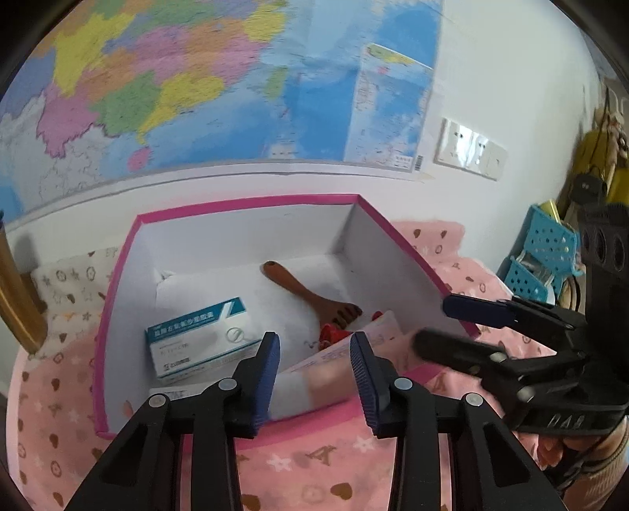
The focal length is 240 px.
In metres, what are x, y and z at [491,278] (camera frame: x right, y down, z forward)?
(0.366, 0.005, 0.405)

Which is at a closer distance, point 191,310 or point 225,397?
point 225,397

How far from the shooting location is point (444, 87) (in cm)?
26.1

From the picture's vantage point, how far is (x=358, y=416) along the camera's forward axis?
205 millimetres

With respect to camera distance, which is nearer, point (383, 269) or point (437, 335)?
point (437, 335)

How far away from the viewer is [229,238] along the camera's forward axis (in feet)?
0.968

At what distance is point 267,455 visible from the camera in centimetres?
16.8

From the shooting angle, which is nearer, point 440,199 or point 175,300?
point 175,300

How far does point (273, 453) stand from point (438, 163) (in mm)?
481

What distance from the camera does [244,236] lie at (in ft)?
0.989

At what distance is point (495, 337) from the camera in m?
0.295

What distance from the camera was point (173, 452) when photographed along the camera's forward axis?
0.168 feet

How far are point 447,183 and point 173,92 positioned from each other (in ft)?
1.549

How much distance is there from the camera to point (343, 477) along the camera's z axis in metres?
0.159

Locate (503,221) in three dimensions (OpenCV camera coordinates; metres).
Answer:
(0.563, -0.161, 0.549)

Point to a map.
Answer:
(196, 79)

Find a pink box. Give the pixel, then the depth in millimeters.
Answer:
(244,204), 273 millimeters

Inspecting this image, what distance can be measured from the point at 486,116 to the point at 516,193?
0.309 meters

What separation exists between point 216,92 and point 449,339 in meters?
0.316
